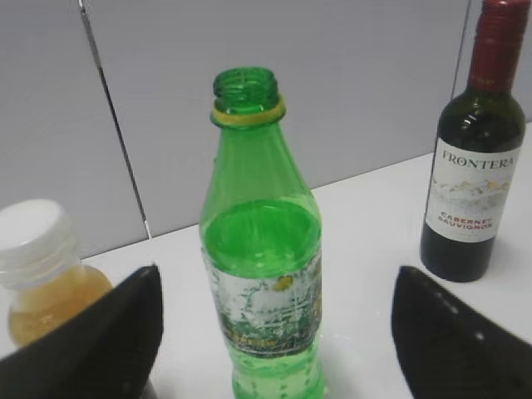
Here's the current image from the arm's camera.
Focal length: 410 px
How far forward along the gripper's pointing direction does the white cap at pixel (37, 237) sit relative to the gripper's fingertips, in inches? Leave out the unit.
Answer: 2.5
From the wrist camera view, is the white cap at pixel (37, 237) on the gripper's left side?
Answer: yes
